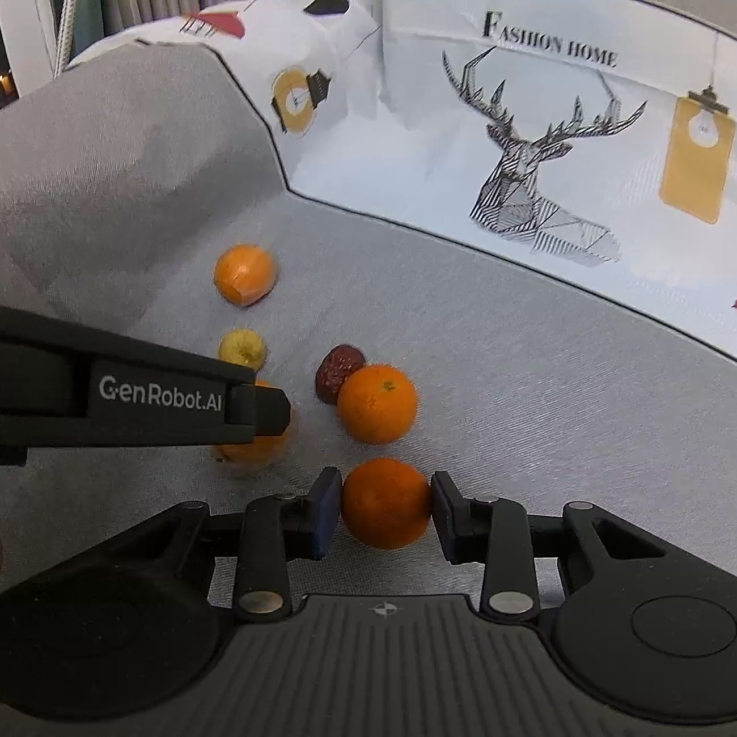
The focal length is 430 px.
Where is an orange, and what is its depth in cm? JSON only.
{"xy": [385, 502], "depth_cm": 13.1}
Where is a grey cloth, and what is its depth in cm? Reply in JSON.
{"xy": [96, 203], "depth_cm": 19.1}
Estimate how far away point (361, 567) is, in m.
0.173
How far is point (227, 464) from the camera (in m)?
0.200
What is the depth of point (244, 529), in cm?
8.1
